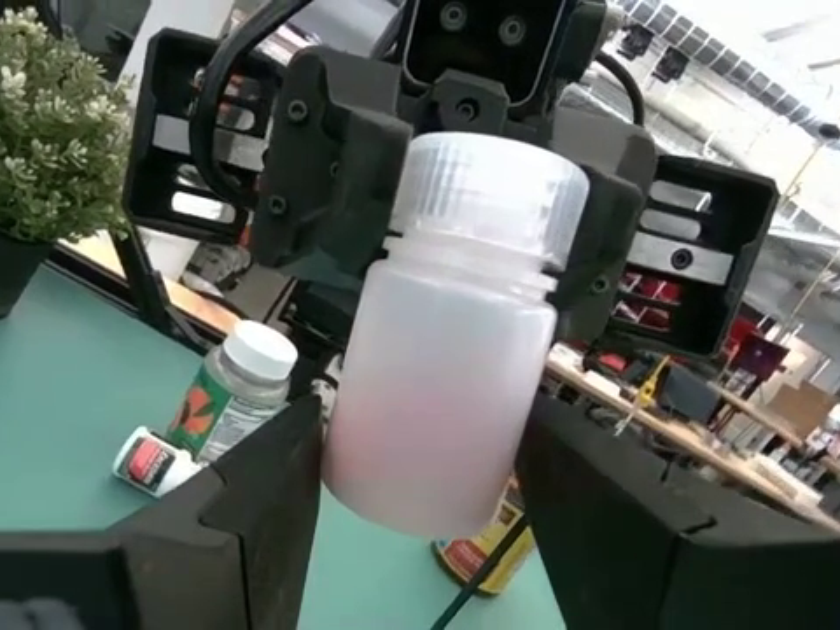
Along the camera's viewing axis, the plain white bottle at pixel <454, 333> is three inches out.
